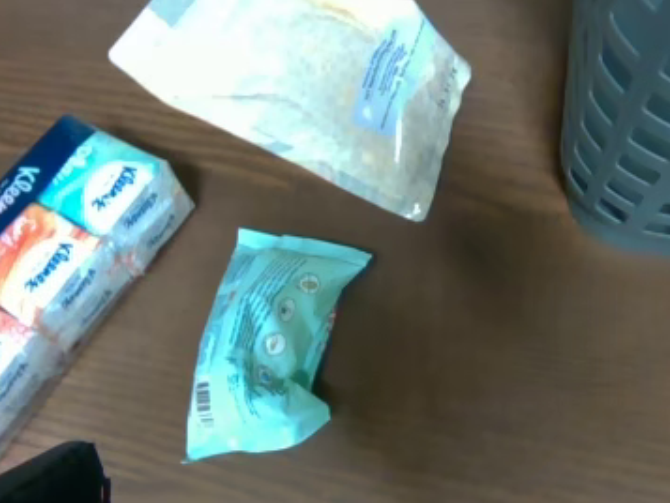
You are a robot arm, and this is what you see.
the depth at the teal packet @ 271,342, in mm? Roughly is fine. Leave out the unit. -> 315
I'm checking: pixel 111,184 further than 600 mm from the camera? Return a boolean. -> false
What's the range from the camera to pixel 276,117, in mm? Roughly is fine. Leave out the unit. -> 403
Tell me the distance between the camera and pixel 396,220. Measure in mm. Roughly is fine. Leave out the unit. -> 371
Under 300 mm from the camera, pixel 365,89? Return a boolean. -> false
